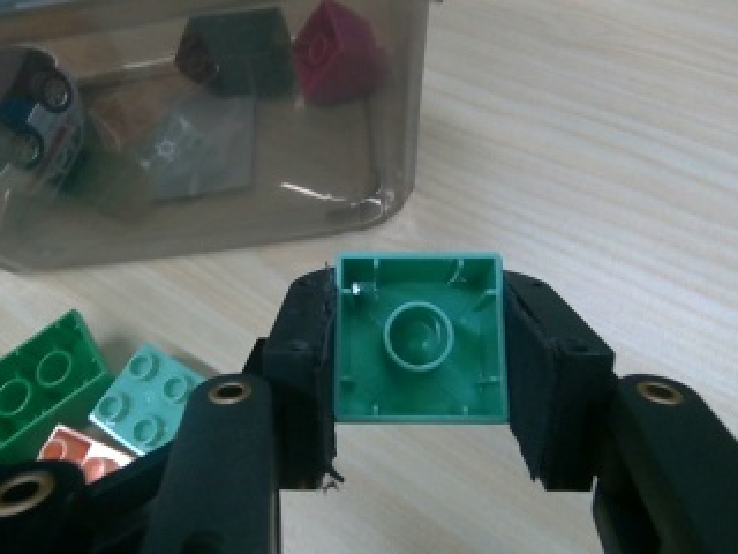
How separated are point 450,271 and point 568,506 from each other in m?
0.11

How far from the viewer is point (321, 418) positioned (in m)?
0.07

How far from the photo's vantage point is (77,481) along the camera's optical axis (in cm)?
5.6

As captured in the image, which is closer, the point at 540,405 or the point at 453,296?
the point at 540,405

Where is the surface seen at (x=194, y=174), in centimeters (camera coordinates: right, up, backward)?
(-5.8, 3.4, -16.7)

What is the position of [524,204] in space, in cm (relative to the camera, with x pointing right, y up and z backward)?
(6.5, 3.1, -21.0)

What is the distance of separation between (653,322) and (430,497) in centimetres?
10.3

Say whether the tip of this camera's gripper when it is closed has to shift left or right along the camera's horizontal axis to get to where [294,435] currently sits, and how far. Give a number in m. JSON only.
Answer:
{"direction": "left", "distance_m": 0.021}

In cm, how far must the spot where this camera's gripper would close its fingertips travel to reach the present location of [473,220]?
10.7

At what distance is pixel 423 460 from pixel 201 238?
0.13 metres

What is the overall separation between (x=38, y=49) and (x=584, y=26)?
24.4 centimetres

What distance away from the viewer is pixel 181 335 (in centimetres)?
20.2

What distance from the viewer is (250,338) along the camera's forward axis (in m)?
0.20

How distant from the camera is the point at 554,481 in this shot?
7.5 centimetres

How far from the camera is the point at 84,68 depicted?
11.2 cm

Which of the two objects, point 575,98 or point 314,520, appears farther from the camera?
point 575,98

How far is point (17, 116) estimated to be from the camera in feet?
0.41

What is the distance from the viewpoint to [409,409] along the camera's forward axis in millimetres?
90

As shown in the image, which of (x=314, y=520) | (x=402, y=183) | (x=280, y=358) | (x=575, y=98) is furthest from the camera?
(x=575, y=98)

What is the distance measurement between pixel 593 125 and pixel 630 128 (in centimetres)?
1.6

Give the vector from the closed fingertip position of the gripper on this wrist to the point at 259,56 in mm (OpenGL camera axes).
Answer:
(-35, 58, -5)

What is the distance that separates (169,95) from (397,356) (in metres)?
0.09

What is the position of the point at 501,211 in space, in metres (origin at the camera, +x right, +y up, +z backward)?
(0.056, 0.028, -0.210)

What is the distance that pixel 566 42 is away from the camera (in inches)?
9.76

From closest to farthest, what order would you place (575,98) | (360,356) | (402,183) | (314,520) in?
(360,356) → (314,520) → (402,183) → (575,98)

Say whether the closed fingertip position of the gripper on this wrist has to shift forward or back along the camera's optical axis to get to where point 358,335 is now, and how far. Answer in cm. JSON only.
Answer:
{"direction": "back", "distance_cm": 1.8}
